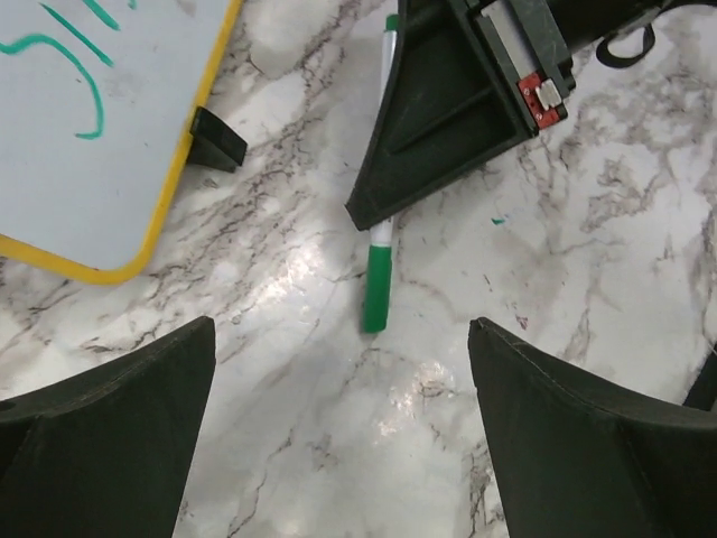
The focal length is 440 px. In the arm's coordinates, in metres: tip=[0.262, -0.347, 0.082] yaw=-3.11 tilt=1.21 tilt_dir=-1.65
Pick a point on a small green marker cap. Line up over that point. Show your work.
Small green marker cap: pixel (376, 299)
Going straight down, the gripper lands at: (308, 356)
Offset right in the image ≈ 0.030 m
Offset up in the image ≈ 0.026 m
Image right, in the arm's axes = (cos(yaw), sin(yaw)) = (cos(-3.11), sin(-3.11)) = (-1.000, -0.032)
Image up, in the arm's axes = (-sin(yaw), cos(yaw)) = (0.032, -1.000)
Move = offset right · image right + offset up · image up = 0.030 · (-1.000, -0.032) + 0.026 · (0.032, -1.000) = (-0.029, -0.027) m
New position = tip + move = (0.262, -0.347) + (-0.029, -0.027) = (0.233, -0.374) m
Length of the move = √((-0.029)² + (-0.027)²) = 0.040 m
Lined up before the move (within 0.02 m)? 0.040 ≥ 0.02, so no
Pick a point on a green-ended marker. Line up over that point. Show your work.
Green-ended marker: pixel (379, 268)
Going straight down, the gripper lands at: (308, 356)
Offset right in the image ≈ 0.028 m
Offset up in the image ≈ 0.039 m
Image right, in the arm's axes = (cos(yaw), sin(yaw)) = (cos(-3.11), sin(-3.11)) = (-1.000, -0.032)
Image up, in the arm's axes = (-sin(yaw), cos(yaw)) = (0.032, -1.000)
Move = offset right · image right + offset up · image up = 0.028 · (-1.000, -0.032) + 0.039 · (0.032, -1.000) = (-0.027, -0.040) m
New position = tip + move = (0.262, -0.347) + (-0.027, -0.040) = (0.235, -0.387) m
Length of the move = √((-0.027)² + (-0.040)²) = 0.048 m
Lined up before the move (within 0.02 m)? 0.048 ≥ 0.02, so no
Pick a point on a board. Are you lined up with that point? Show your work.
Board: pixel (105, 79)
Going straight down, the gripper lands at: (308, 356)
Offset right in the image ≈ -0.091 m
Offset up in the image ≈ 0.093 m
Image right, in the arm's axes = (cos(yaw), sin(yaw)) = (cos(-3.11), sin(-3.11)) = (-1.000, -0.032)
Image up, in the arm's axes = (-sin(yaw), cos(yaw)) = (0.032, -1.000)
Move = offset right · image right + offset up · image up = -0.091 · (-1.000, -0.032) + 0.093 · (0.032, -1.000) = (0.094, -0.090) m
New position = tip + move = (0.262, -0.347) + (0.094, -0.090) = (0.356, -0.437) m
Length of the move = √(0.094² + (-0.090)²) = 0.130 m
Lined up (within 0.02 m)? 0.130 ≥ 0.02, so no
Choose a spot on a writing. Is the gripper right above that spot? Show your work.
Writing: pixel (30, 39)
Going straight down, the gripper lands at: (308, 356)
Offset right in the image ≈ -0.109 m
Offset up in the image ≈ 0.090 m
Image right, in the arm's axes = (cos(yaw), sin(yaw)) = (cos(-3.11), sin(-3.11)) = (-1.000, -0.032)
Image up, in the arm's axes = (-sin(yaw), cos(yaw)) = (0.032, -1.000)
Move = offset right · image right + offset up · image up = -0.109 · (-1.000, -0.032) + 0.090 · (0.032, -1.000) = (0.112, -0.087) m
New position = tip + move = (0.262, -0.347) + (0.112, -0.087) = (0.374, -0.434) m
Length of the move = √(0.112² + (-0.087)²) = 0.142 m
Lined up (within 0.02 m)? 0.142 ≥ 0.02, so no
